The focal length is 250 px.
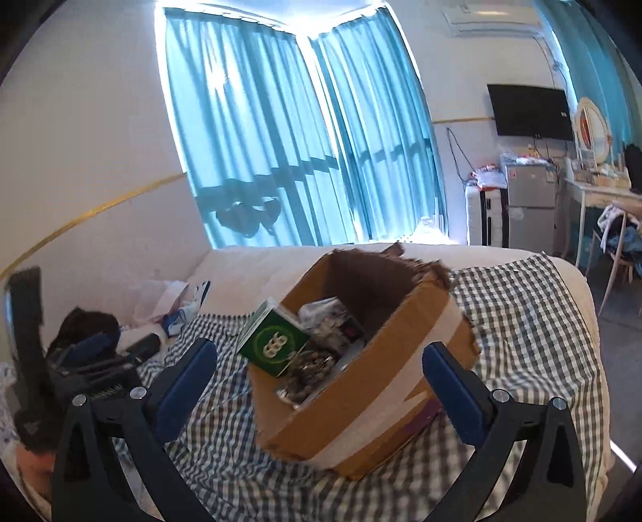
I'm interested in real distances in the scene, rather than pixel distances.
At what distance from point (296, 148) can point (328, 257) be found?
5.114ft

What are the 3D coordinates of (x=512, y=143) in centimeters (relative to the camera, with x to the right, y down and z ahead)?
(148.4, -96.6, 128.8)

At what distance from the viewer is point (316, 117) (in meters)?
1.918

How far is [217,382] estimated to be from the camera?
1.606 feet

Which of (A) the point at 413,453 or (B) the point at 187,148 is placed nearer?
(A) the point at 413,453

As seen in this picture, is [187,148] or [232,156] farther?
[232,156]

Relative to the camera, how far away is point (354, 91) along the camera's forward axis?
186.0 cm

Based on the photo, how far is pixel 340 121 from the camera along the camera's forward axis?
204.4 centimetres

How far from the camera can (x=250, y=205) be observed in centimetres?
139.0

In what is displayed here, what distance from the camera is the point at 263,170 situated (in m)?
1.454

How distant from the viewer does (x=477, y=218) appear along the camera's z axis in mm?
1451

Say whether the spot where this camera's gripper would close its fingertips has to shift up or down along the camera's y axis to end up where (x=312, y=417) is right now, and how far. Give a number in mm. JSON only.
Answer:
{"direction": "down", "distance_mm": 86}

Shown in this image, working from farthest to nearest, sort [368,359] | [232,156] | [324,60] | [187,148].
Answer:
[324,60] > [232,156] > [187,148] > [368,359]

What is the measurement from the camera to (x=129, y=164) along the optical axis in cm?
77.8

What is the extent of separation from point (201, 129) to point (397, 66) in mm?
1693

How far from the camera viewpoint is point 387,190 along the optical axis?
2227 millimetres

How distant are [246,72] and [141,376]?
181.1cm

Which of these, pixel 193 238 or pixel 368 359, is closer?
pixel 368 359

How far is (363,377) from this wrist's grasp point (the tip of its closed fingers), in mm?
83

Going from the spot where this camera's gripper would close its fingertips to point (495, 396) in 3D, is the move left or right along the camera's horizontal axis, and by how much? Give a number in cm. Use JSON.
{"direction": "right", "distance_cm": 5.9}

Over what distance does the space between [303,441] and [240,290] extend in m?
0.626

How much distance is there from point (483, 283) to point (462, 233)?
1798 millimetres

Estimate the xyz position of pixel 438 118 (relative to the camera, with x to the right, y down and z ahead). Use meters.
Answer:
(0.958, -1.219, 1.560)

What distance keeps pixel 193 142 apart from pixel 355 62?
1.696 m

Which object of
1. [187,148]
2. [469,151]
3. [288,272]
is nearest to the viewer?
[288,272]

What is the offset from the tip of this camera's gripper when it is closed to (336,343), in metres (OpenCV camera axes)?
(0.023, 0.076, 0.232)

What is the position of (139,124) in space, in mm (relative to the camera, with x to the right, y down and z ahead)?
(-844, -676, 772)
